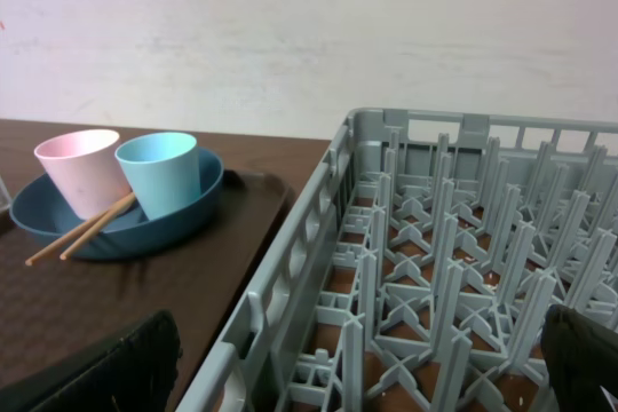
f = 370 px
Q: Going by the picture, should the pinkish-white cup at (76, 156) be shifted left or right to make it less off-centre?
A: right
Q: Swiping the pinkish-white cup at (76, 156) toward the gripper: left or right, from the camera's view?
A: right
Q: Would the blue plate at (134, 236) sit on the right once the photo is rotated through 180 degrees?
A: yes
